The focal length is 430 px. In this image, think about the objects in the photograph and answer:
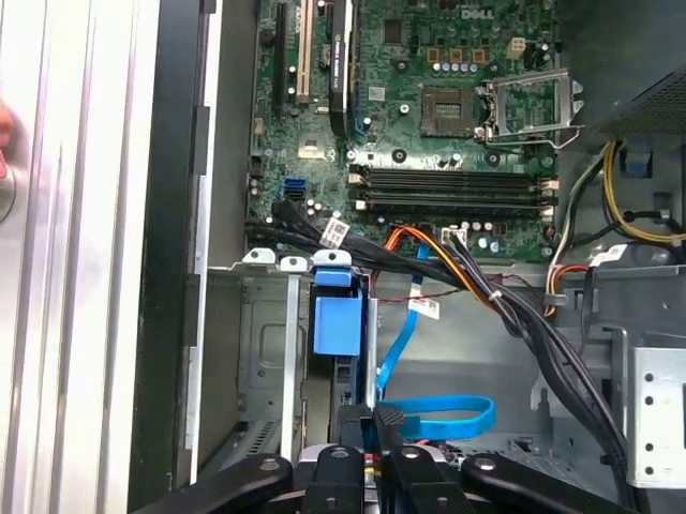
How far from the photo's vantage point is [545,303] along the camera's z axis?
1.055ft

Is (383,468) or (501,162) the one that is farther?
(501,162)

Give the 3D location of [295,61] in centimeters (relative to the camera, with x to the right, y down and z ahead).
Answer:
(-3.7, -16.3, 34.4)

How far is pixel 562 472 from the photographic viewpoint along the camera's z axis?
292 millimetres

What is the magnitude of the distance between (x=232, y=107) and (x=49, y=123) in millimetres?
210

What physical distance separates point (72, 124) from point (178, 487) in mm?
335

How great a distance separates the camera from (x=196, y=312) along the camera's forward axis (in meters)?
0.187

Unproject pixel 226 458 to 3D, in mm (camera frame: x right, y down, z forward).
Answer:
(-69, 120, 258)

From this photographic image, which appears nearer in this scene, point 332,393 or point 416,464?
point 416,464

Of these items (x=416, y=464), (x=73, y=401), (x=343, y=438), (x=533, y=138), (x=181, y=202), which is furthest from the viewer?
(x=73, y=401)

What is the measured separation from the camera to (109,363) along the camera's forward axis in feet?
1.172

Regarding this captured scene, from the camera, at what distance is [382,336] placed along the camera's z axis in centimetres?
34.7

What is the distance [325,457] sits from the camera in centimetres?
11.2

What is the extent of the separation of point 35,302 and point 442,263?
0.341m

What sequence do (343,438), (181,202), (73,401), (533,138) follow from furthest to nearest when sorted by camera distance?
(73,401)
(533,138)
(181,202)
(343,438)

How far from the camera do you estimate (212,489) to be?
96 millimetres

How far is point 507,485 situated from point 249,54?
33.4 cm

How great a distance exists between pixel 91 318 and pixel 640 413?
1.268 feet

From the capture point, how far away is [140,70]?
373mm

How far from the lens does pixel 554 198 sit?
1.040 ft

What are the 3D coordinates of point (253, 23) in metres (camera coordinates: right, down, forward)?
(-0.069, -0.191, 0.337)

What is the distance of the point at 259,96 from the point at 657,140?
31.1 centimetres

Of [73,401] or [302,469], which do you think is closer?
[302,469]
